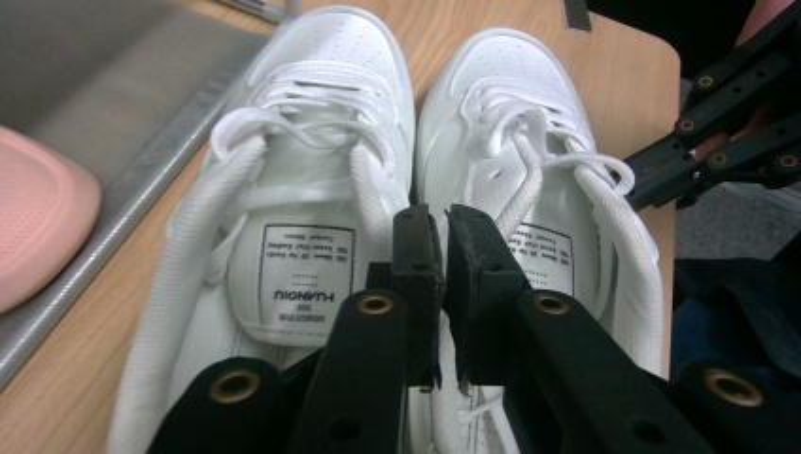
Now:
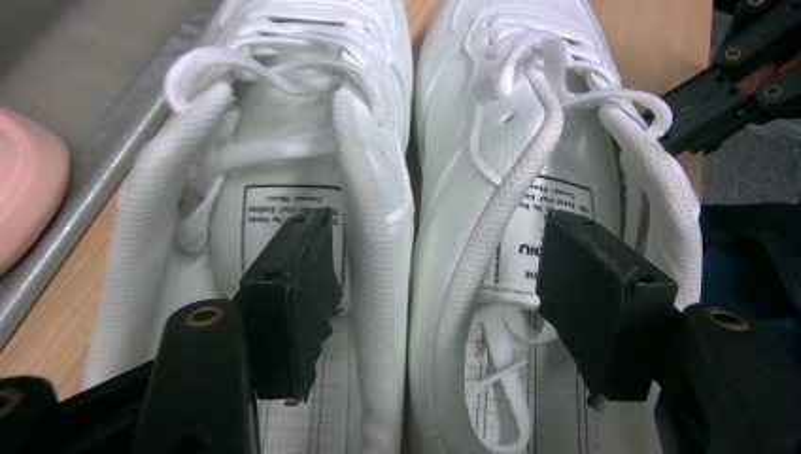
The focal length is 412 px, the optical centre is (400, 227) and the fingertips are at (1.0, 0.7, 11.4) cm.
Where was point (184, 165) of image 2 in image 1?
[225, 204]
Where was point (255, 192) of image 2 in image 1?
[274, 230]
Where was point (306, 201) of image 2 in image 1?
[320, 240]
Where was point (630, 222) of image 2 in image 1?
[604, 267]
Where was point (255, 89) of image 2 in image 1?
[279, 141]
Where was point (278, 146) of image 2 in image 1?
[299, 191]
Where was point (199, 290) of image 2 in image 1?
[214, 318]
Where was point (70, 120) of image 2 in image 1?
[102, 160]
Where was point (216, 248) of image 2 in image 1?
[234, 280]
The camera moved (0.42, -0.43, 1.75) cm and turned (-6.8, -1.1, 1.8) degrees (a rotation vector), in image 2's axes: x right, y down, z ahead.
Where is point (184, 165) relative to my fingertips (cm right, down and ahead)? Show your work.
Same point in image 1: (225, 204)
Lens distortion: small
With the camera's turn undone = (225, 204) rotated by (6.8, 1.1, -1.8) degrees = (231, 160)
Parallax in x = 231 − 184 = 47 px
Pixels from centre = 231 − 400 = -169 px
Depth = (focal length × move right − pixels from centre × move ahead) / parallax = (412 × 0.42 − (-169) × 1.75) / 47 = (173.04 − (-295.75)) / 47 = 468.79 / 47 = 10.0 cm
Right of the camera = (x − centre x) × depth / focal length = (184 − 400) × 10.0 / 412 = -5.2 cm
Down from the camera = (y − centre y) × depth / focal length = (165 − 227) × 10.0 / 412 = -1.5 cm
Offset = (right, down, depth) − fingertips = (-5.2, -1.5, 10.0) − (1.0, 0.7, 11.4) = (-6.2, -2.2, -1.4) cm
Between the fingers? no
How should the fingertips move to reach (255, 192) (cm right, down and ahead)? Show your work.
Same point in image 1: (274, 230)
Lens distortion: small
With the camera's turn undone = (274, 230) rotated by (6.8, 1.1, -1.8) degrees = (281, 185)
Parallax in x = 281 − 255 = 26 px
Pixels from centre = 281 − 400 = -119 px
Depth = (focal length × move right − pixels from centre × move ahead) / parallax = (412 × 0.42 − (-119) × 1.75) / 26 = (173.04 − (-208.25)) / 26 = 381.29 / 26 = 14.7 cm
Right of the camera = (x − centre x) × depth / focal length = (255 − 400) × 14.7 / 412 = -5.2 cm
Down from the camera = (y − centre y) × depth / focal length = (192 − 227) × 14.7 / 412 = -1.2 cm
Offset = (right, down, depth) − fingertips = (-5.2, -1.2, 14.7) − (1.0, 0.7, 11.4) = (-6.2, -1.9, 3.3) cm
Between the fingers? no
